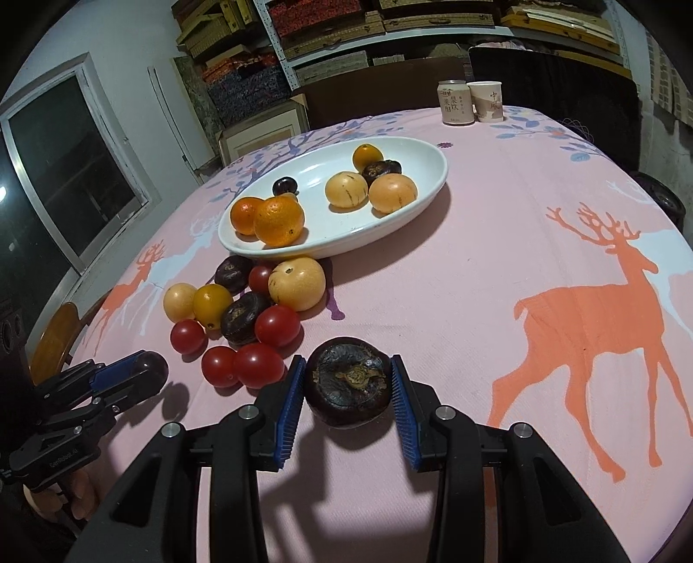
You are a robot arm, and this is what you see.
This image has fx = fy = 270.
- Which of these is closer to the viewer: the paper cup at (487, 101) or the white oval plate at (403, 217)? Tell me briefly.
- That's the white oval plate.
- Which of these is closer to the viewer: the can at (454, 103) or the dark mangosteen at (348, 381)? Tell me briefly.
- That's the dark mangosteen.
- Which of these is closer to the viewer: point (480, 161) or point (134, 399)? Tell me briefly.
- That's point (134, 399).
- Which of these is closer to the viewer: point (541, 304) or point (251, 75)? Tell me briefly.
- That's point (541, 304).
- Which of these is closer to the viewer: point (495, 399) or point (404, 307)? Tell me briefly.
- That's point (495, 399).
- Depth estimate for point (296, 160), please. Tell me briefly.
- It's 35.2 centimetres away.
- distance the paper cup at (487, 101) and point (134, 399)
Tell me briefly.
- Somewhere around 62.8 centimetres.
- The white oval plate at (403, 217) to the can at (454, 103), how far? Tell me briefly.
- Looks like 38.3 centimetres.
